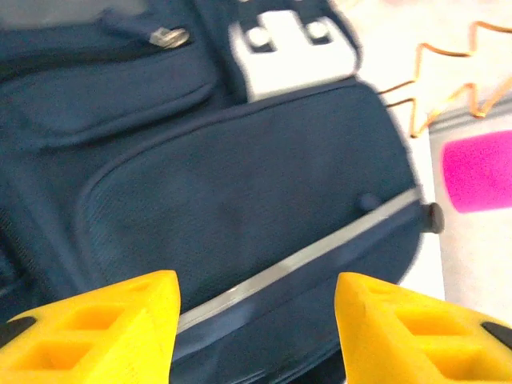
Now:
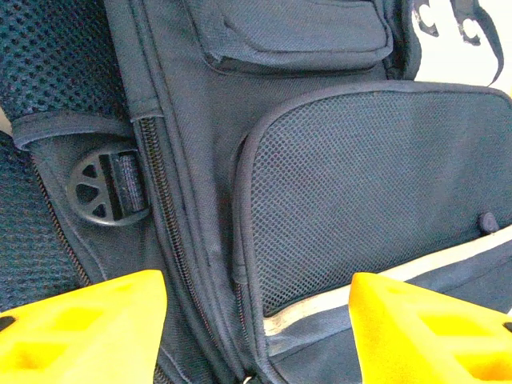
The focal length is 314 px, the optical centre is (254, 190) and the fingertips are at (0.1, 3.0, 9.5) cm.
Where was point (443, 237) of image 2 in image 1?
[317, 228]
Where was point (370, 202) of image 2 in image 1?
[227, 219]
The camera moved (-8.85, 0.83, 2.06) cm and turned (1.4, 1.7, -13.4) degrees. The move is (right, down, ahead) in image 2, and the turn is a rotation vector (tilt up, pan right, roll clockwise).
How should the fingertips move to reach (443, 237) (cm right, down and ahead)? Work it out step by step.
Match in image 1: (317, 228)
Lens distortion: small
Corrected for the turn = (317, 228) rotated by (-1.4, -1.7, 13.4) degrees = (296, 248)
Shift in x = 296 − 443 = -147 px
Pixels from centre = 296 − 254 = 42 px
Depth = (focal length × move right − pixels from centre × move ahead) / shift = (314 × (-8.85) − 42 × 2.06) / (-147) = (-2778.9 − 86.52) / (-147) = -2865.42 / (-147) = 19.5 cm
Right of the camera ≈ 11.9 cm
Down from the camera ≈ 2.9 cm
Offset = (right, down, depth) − fingertips = (11.9, 2.9, 19.5) − (0.1, 3.0, 9.5) = (11.8, -0.1, 10.0) cm
Between the fingers? no
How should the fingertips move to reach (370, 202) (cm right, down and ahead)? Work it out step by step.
Match in image 1: (227, 219)
Lens distortion: small
Corrected for the turn = (227, 219) rotated by (-1.4, -1.7, 13.4) degrees = (211, 219)
Shift in x = 211 − 370 = -159 px
Pixels from centre = 211 − 254 = -43 px
Depth = (focal length × move right − pixels from centre × move ahead) / shift = (314 × (-8.85) − (-43) × 2.06) / (-159) = (-2778.9 − (-88.58)) / (-159) = -2690.32 / (-159) = 16.9 cm
Right of the camera = (x − centre x) × depth / focal length = (370 − 254) × 16.9 / 314 = 6.2 cm
Down from the camera = (y − centre y) × depth / focal length = (202 − 190) × 16.9 / 314 = 0.6 cm
Offset = (right, down, depth) − fingertips = (6.2, 0.6, 16.9) − (0.1, 3.0, 9.5) = (6.1, -2.4, 7.4) cm
Between the fingers? no
